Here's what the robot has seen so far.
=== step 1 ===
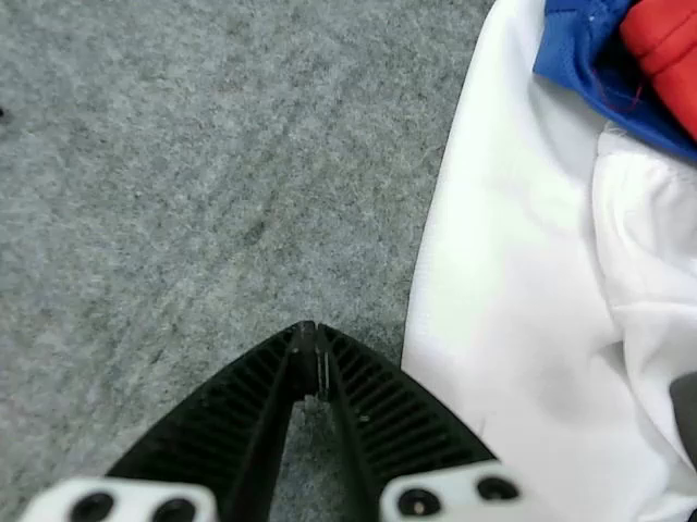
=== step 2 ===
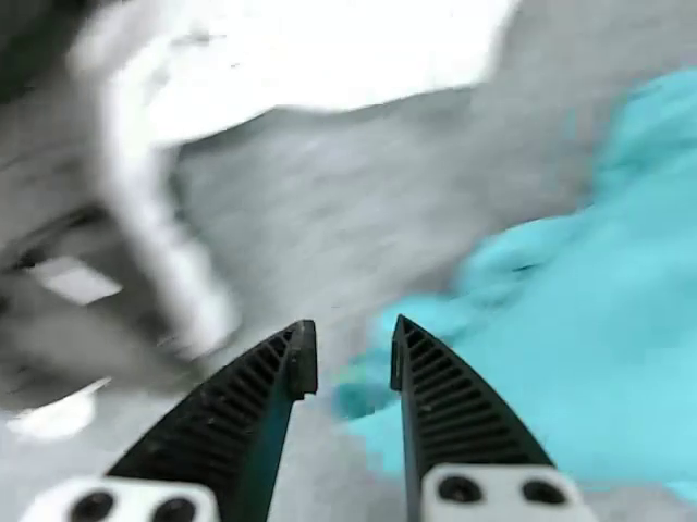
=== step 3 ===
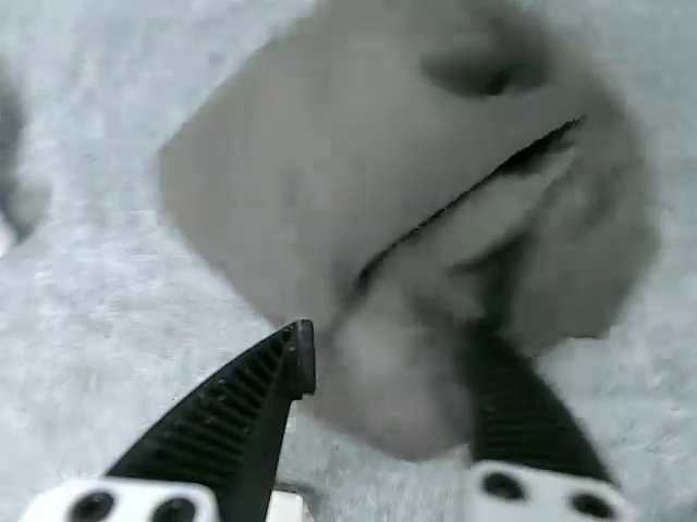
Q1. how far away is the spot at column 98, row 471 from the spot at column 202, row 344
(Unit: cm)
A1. 10.4 cm

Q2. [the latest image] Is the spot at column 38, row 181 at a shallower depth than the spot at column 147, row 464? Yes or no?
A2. no

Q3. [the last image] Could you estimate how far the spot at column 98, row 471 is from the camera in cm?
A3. 27.7 cm

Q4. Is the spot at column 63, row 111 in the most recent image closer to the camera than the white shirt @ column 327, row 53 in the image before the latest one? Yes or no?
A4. no

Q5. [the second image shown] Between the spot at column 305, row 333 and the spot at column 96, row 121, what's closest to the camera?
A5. the spot at column 305, row 333

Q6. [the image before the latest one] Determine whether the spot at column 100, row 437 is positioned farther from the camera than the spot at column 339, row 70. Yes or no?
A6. yes

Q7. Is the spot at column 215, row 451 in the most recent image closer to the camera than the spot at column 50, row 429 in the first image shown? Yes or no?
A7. yes

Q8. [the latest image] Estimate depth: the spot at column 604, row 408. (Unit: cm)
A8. 27.1 cm

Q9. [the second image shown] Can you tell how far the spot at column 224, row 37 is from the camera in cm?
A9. 17.6 cm

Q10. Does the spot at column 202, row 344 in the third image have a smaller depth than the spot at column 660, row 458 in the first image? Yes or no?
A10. no

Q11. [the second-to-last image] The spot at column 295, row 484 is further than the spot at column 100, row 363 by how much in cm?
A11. 6.8 cm

